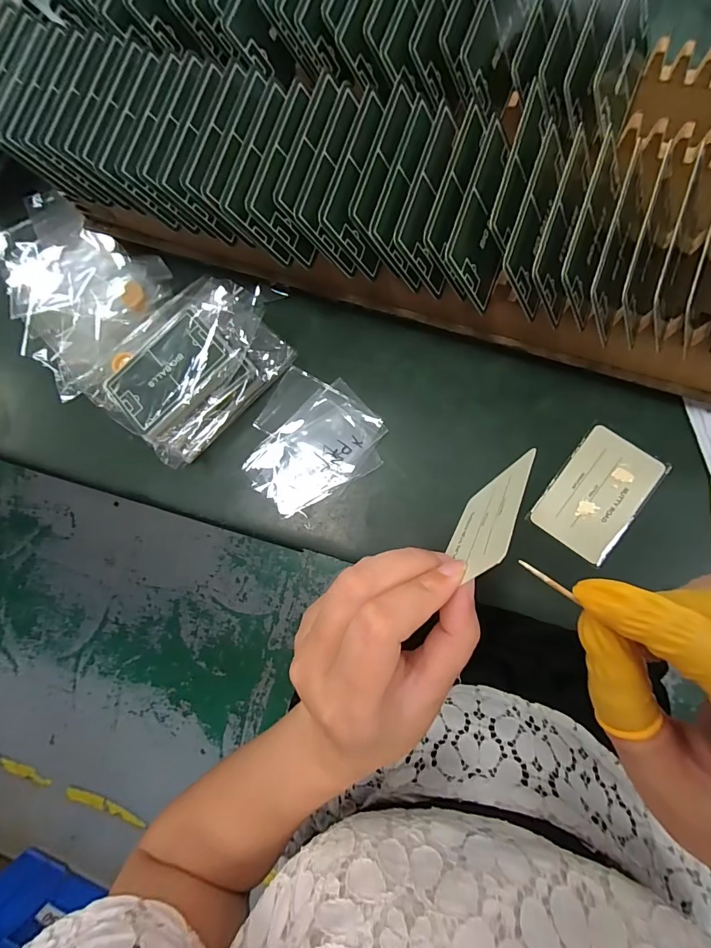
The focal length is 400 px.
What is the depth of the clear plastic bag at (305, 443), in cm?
30.8
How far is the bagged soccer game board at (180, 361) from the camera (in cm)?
30.5
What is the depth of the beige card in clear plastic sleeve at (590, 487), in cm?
27.9
